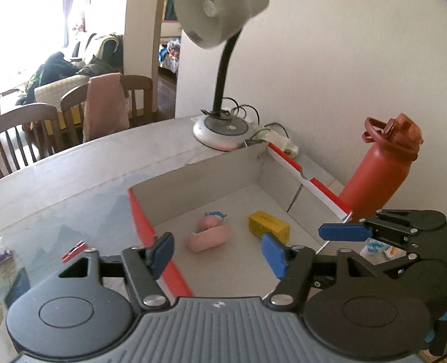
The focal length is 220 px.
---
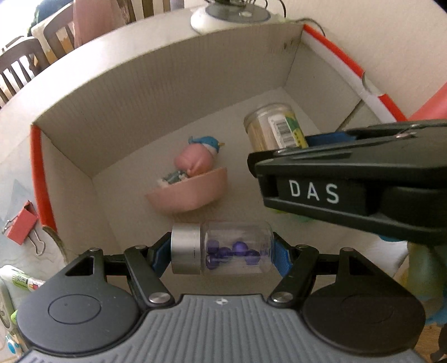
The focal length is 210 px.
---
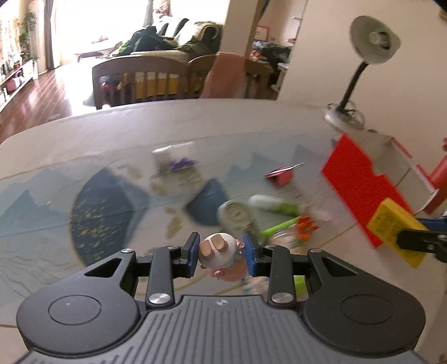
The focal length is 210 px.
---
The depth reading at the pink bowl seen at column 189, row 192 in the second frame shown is 16.1 cm.
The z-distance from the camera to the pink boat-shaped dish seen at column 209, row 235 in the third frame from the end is 31.2 cm.
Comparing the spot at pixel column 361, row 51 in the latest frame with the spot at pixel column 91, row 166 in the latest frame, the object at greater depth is the spot at pixel column 361, row 51 in the latest frame.
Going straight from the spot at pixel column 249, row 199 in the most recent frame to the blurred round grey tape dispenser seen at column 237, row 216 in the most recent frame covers 5.4 cm.
